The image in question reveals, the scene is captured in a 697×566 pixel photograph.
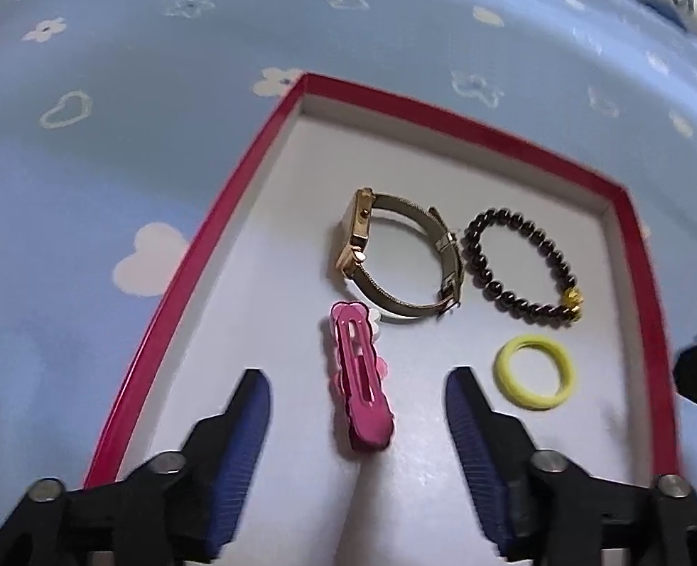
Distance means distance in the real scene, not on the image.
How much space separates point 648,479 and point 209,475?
0.19 meters

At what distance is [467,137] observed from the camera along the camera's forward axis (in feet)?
0.79

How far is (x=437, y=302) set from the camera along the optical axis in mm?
184

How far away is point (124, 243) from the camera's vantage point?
0.18 metres

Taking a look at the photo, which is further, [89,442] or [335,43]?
[335,43]

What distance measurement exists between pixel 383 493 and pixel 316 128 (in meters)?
0.19

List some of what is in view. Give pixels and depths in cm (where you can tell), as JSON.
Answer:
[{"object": "dark bead bracelet", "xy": [519, 265]}, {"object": "pink hair clip", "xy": [357, 385], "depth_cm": 15.7}, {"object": "red-rimmed tray", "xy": [159, 324], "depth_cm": 13.9}, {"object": "gold watch", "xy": [400, 256], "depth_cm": 20.4}]

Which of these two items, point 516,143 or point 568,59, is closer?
point 516,143

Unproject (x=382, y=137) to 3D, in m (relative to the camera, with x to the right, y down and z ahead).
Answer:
(0.020, -0.085, 0.247)

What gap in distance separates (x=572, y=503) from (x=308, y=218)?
16.9 cm

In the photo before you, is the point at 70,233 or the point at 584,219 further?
the point at 584,219

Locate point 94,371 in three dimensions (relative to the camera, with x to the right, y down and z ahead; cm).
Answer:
(-9.9, 3.5, 14.9)

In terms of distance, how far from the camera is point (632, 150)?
0.992 feet

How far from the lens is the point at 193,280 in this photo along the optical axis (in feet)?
0.52

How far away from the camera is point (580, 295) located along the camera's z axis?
20.5 cm

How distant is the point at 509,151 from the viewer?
0.24m

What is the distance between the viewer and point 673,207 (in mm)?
277

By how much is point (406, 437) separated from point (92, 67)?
312 mm
